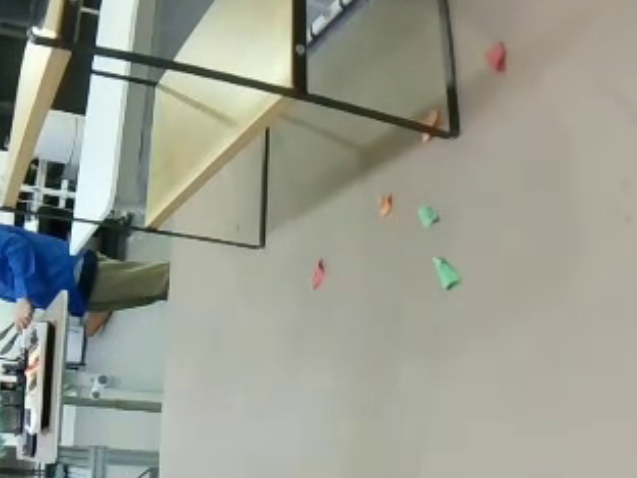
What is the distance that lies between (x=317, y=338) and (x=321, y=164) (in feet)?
0.63

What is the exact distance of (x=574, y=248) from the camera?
47.4 cm

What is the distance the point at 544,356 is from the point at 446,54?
283 millimetres

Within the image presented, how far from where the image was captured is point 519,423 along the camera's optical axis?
48.9cm

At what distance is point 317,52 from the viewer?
0.89 metres

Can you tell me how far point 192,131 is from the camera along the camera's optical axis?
730 mm

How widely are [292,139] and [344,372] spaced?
1.039ft

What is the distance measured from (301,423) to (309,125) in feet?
1.12

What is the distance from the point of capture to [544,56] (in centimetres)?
52.3

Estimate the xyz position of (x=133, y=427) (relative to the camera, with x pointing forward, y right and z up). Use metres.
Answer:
(2.992, -0.771, -0.792)

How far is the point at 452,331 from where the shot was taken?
574 mm

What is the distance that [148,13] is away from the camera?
2253mm

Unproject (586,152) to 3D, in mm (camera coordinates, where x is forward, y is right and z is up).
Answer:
(474, 179, 60)

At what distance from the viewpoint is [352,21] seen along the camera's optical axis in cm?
81.1

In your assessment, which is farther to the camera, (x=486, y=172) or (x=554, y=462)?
(x=486, y=172)

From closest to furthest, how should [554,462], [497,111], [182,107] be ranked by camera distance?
[554,462] < [497,111] < [182,107]

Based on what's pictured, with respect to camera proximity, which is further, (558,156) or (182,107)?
(182,107)

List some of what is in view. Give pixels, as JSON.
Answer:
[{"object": "shelf", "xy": [219, 58]}]
